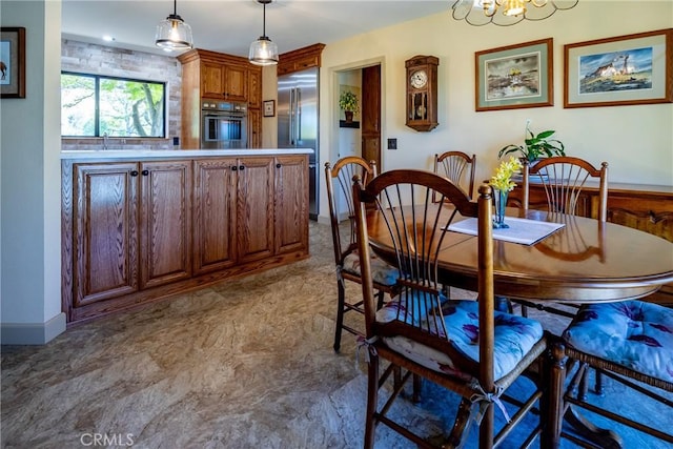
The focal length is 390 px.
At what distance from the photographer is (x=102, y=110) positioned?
534cm

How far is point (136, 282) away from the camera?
2602 millimetres

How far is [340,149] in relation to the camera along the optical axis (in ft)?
18.4

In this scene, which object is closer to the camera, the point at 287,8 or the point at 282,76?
the point at 287,8

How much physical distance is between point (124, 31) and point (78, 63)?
0.94 m

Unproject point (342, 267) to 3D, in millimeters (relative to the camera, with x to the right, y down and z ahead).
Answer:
(30, 226, 2047)

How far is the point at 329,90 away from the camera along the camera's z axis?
5.32 meters

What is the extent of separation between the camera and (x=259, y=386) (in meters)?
1.77

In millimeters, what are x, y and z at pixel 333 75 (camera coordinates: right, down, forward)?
(-36, -2021, 5281)

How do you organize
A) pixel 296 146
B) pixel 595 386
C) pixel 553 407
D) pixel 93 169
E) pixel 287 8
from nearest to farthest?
1. pixel 553 407
2. pixel 595 386
3. pixel 93 169
4. pixel 287 8
5. pixel 296 146

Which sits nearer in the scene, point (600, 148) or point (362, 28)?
point (600, 148)

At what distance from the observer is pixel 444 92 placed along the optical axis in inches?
159

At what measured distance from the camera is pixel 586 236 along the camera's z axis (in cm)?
154

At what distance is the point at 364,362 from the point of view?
1.98 m

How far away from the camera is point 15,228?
2.09 meters

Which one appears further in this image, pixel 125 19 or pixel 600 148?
pixel 125 19

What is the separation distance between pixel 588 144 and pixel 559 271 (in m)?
2.69

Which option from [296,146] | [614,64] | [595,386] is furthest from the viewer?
[296,146]

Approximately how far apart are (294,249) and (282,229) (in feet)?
0.87

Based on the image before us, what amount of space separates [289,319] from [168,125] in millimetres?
4646

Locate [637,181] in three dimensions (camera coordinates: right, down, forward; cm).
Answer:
(233, -33, 302)

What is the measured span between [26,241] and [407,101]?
351 cm

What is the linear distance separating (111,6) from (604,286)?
4787mm
